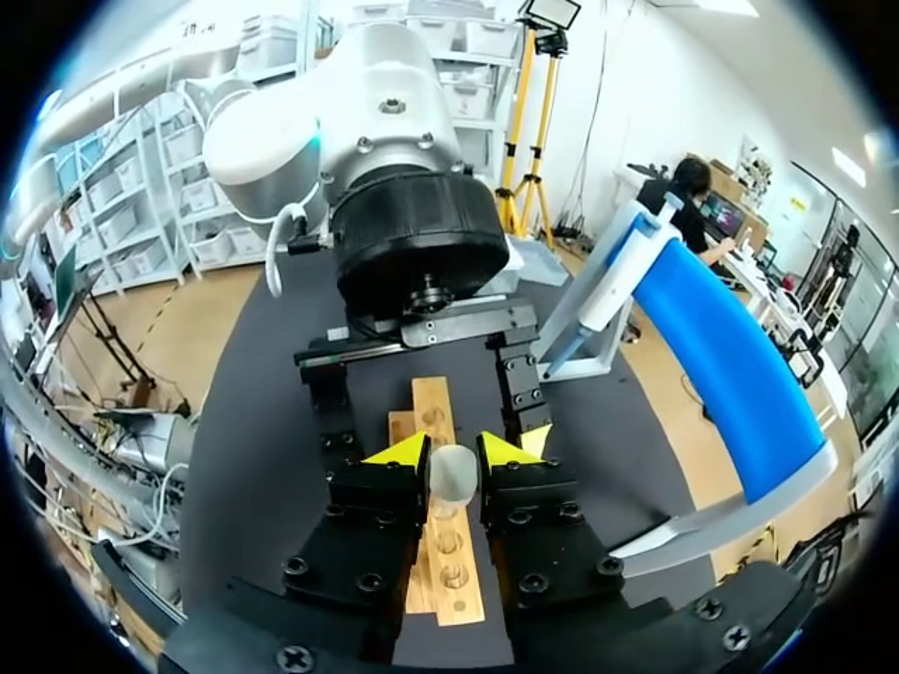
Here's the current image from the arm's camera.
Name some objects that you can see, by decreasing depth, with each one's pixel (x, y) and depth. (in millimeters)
yellow tripod: [507, 209]; 1688 mm
white storage bin: [245, 242]; 1645 mm
white storage bin: [217, 249]; 1559 mm
white storage bin: [472, 101]; 1281 mm
wooden block with holes: [441, 559]; 177 mm

